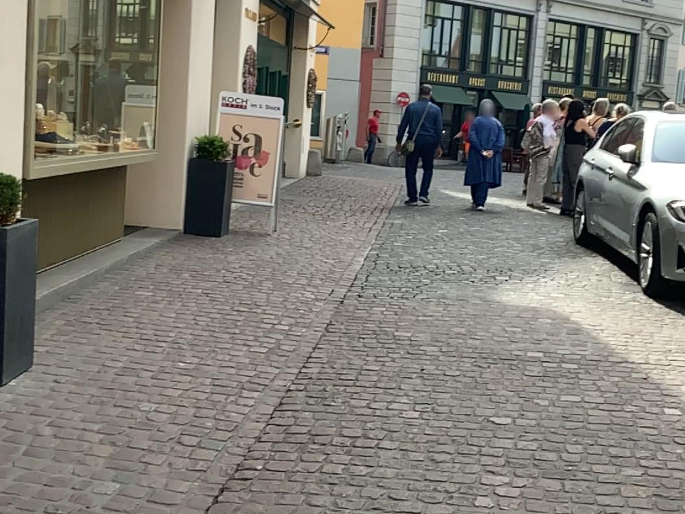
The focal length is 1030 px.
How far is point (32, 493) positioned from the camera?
3.49 m

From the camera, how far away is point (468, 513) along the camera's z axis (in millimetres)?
3441

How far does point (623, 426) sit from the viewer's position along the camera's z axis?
14.4ft

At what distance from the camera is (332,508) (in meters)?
3.48

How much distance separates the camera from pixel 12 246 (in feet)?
14.7

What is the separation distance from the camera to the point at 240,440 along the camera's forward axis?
412 centimetres

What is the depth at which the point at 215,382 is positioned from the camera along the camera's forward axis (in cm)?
486
